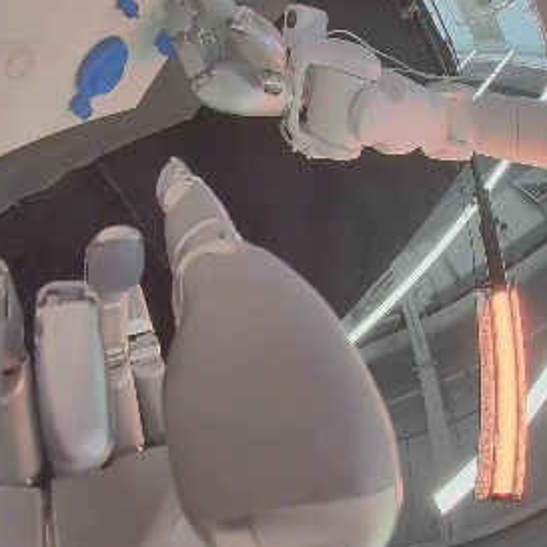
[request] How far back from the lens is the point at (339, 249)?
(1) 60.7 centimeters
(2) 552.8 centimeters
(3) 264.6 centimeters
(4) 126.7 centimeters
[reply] 4
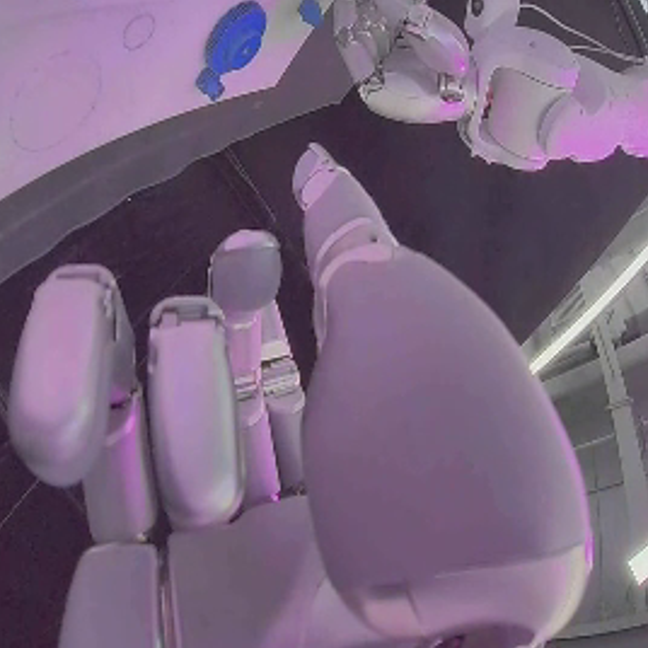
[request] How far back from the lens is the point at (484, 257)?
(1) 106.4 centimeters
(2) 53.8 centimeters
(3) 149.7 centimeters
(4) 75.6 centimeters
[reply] 1
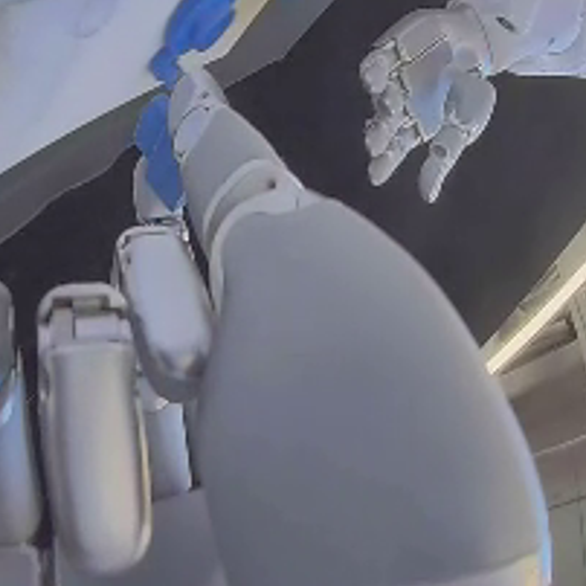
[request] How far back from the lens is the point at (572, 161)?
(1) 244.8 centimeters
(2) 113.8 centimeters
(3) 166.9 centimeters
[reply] 2
